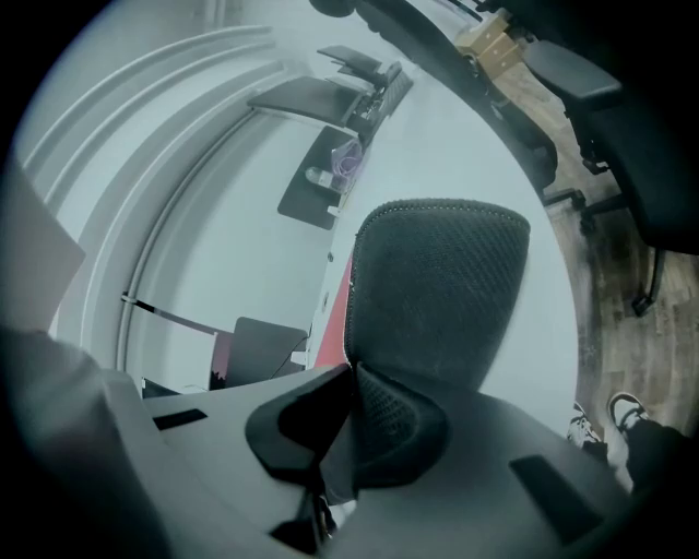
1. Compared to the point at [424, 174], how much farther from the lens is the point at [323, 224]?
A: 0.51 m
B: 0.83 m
A: 0.51 m
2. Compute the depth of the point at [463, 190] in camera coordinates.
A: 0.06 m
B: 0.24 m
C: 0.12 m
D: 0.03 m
C: 0.12 m
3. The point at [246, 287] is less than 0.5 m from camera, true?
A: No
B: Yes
A: No
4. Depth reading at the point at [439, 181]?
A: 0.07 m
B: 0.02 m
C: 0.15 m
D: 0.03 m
C: 0.15 m
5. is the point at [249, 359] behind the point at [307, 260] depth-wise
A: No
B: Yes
A: No
